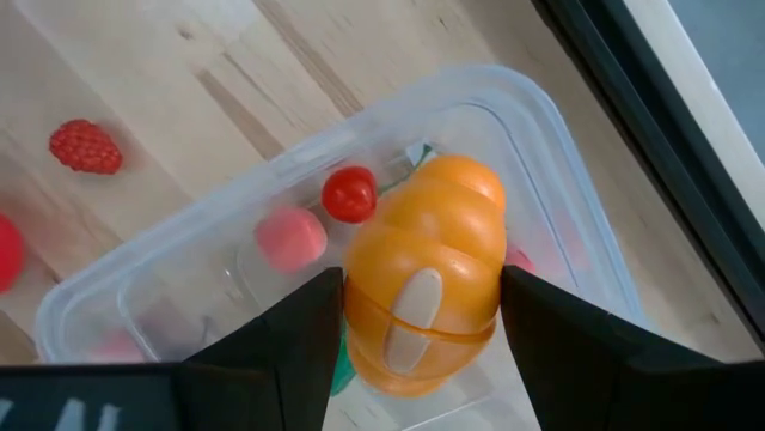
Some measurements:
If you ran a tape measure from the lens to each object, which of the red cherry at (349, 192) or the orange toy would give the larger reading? the red cherry
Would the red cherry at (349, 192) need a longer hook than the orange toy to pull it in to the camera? yes
